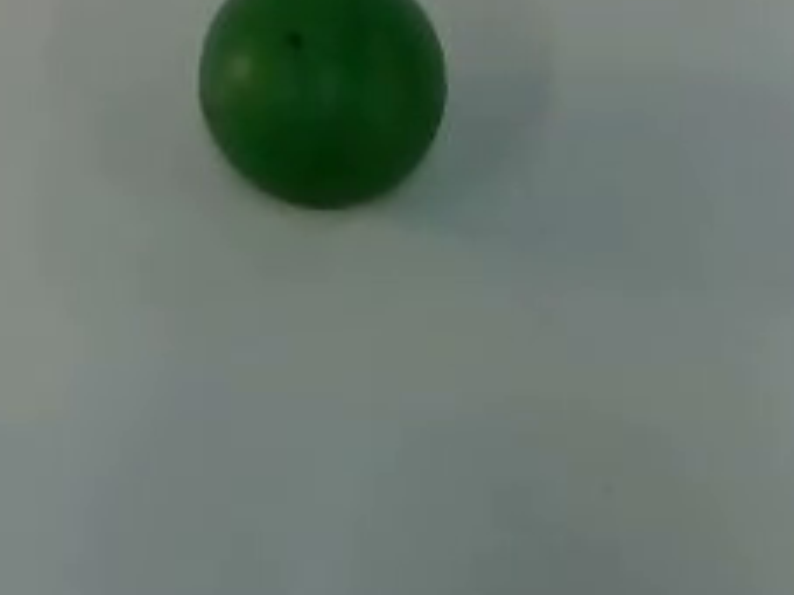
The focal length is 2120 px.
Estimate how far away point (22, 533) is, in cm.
38.1
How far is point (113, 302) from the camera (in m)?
0.39
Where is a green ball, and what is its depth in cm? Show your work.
Position in the image: (323, 61)
Opposite edges: (201, 82), (445, 82)
Apparent span = 445 − 201 = 244 px
Real span ≈ 4.3 cm
Distance from the camera = focal length × real span ÷ apparent span = 2120 × 4.3 ÷ 244 = 37.4 cm
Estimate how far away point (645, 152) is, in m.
0.40
